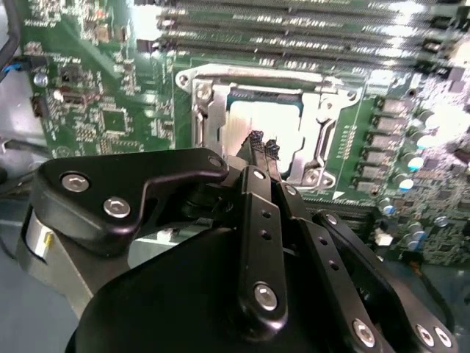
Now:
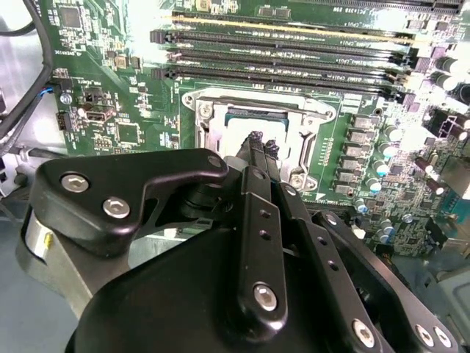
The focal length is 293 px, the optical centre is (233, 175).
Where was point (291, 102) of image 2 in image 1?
[307, 81]
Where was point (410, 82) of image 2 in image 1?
[458, 53]
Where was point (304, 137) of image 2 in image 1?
[321, 124]
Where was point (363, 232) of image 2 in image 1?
[390, 237]
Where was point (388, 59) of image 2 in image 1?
[429, 23]
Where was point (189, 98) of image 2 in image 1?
[184, 77]
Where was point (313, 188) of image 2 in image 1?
[331, 186]
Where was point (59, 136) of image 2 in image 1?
[37, 125]
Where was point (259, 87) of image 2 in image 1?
[268, 63]
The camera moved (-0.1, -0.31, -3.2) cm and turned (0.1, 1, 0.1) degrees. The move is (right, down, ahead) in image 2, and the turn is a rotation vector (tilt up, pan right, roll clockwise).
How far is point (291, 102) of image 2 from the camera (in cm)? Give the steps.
In image 1: (307, 81)
Lens distortion: small
Corrected for the turn = (307, 81) rotated by (-0.1, -1, -0.1) degrees = (301, 82)
Parallax in y = 82 − 102 = -20 px
Pixels from centre = 82 − 175 = -93 px
Depth = (focal length × move down − pixels from centre × move ahead) ÷ parallax = (293 × (-0.31) − (-93) × (-3.2)) ÷ (-20) = (-90.83 − 297.6) ÷ (-20) = -388.43 ÷ (-20) = 19.4 cm
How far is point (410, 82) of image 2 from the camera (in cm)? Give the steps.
In image 1: (458, 53)
Lens distortion: small
Corrected for the turn = (458, 53) rotated by (-0.1, -1, -0.1) degrees = (450, 55)
Parallax in x = 450 − 410 = 40 px
Pixels from centre = 450 − 233 = 217 px
Depth = (focal length × move right − pixels from centre × move ahead) ÷ parallax = (293 × (-0.1) − 217 × (-3.2)) ÷ 40 = (-29.3 − (-694.4)) ÷ 40 = 665.1 ÷ 40 = 16.6 cm
